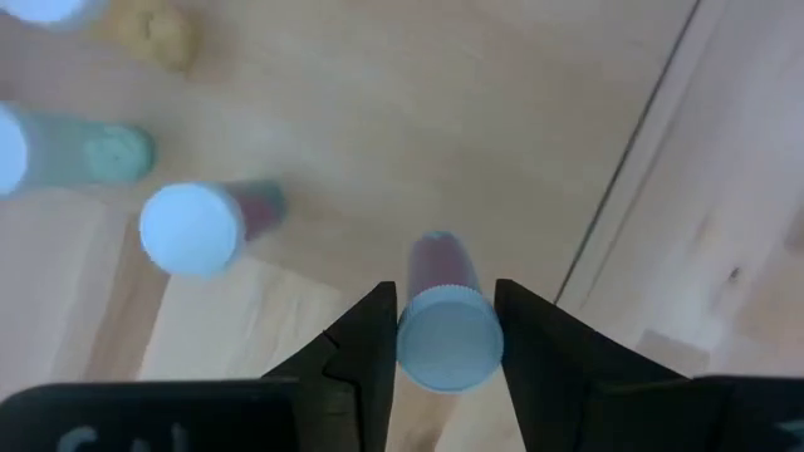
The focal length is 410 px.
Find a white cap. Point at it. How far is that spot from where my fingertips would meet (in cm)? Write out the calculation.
Where the fingertips would meet: at (443, 301), depth ≈ 11.0 cm
White cap: at (191, 219), depth ≈ 11.0 cm
Forward = object depth − fingertip depth = 11.0 − 11.0 = 0.0 cm
Right of the fingertips ≈ -6.8 cm
Down from the fingertips ≈ -2.2 cm
Total distance = √(forward² + right² + down²) = √(0.0² + (-6.8)² + (-2.2)²) = 7.1 cm
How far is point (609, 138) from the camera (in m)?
0.173
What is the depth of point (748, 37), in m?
0.213
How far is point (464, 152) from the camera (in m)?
0.171
